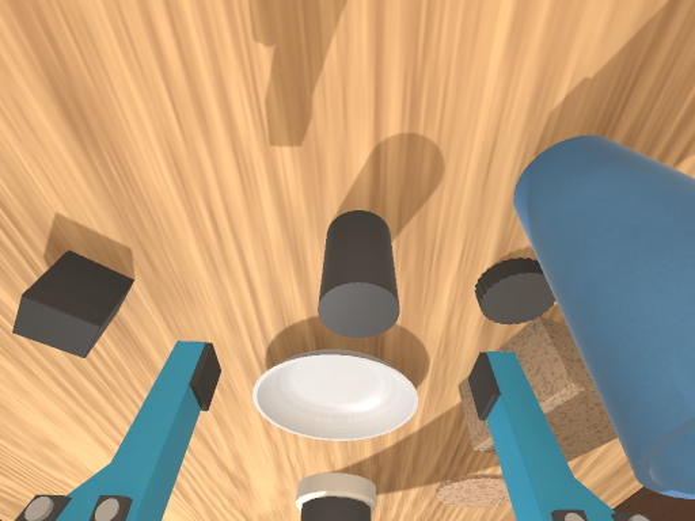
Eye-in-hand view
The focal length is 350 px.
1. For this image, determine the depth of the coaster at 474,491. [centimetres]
38.9 cm
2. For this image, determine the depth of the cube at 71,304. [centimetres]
17.1 cm
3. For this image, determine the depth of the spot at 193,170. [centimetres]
15.7 cm
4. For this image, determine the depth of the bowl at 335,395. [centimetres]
26.7 cm
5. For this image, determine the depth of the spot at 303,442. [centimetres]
33.0 cm
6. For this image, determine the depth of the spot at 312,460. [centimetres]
35.6 cm
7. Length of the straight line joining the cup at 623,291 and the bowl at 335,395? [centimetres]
21.7 cm
